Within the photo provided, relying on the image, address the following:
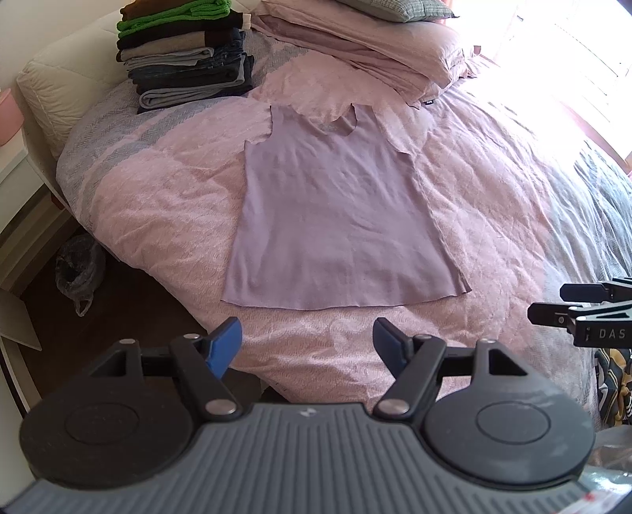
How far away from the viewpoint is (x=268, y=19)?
2.674ft

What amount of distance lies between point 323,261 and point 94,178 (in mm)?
535

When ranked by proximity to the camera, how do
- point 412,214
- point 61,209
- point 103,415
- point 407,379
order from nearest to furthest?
1. point 103,415
2. point 407,379
3. point 412,214
4. point 61,209

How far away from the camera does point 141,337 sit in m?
0.89

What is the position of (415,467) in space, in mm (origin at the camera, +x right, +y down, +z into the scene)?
(20, 39, 42)

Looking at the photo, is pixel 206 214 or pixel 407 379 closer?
pixel 407 379

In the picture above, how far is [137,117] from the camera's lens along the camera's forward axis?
0.61 metres

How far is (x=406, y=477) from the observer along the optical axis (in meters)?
0.04

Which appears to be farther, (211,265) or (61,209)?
(61,209)

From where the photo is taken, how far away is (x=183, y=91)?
24.62 inches

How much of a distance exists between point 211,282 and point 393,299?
27.2cm

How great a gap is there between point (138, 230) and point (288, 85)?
1.717ft

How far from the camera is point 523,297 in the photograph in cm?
45.6

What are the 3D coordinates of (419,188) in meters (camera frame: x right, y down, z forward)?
(0.221, -0.135, 0.562)

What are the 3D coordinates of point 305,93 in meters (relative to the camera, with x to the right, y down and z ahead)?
(-0.010, -0.417, 0.687)

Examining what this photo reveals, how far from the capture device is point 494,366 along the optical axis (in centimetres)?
7.8

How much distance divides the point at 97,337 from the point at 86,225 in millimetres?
573

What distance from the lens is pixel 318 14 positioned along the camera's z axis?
0.73m

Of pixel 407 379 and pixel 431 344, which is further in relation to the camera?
pixel 431 344

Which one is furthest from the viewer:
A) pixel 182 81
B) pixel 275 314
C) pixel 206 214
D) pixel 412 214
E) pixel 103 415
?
pixel 182 81

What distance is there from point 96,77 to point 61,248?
0.71m

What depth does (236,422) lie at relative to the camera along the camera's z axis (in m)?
0.06

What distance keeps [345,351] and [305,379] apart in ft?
0.22
